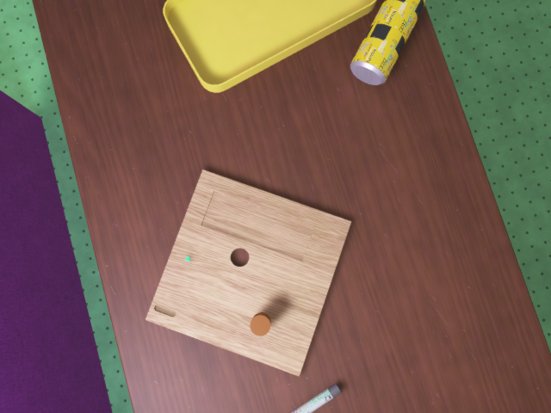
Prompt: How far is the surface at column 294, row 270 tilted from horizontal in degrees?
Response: approximately 0°

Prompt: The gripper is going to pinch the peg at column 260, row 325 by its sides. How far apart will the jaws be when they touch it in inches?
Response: approximately 1.0 inches

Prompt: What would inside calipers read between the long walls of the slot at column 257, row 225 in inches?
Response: approximately 1.9 inches

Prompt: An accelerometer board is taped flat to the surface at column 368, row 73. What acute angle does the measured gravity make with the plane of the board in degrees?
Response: approximately 1°

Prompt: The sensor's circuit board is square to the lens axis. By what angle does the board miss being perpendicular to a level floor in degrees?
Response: approximately 82°

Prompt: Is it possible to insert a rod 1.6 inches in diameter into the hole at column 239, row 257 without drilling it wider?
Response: no

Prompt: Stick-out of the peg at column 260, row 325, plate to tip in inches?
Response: approximately 1.9 inches

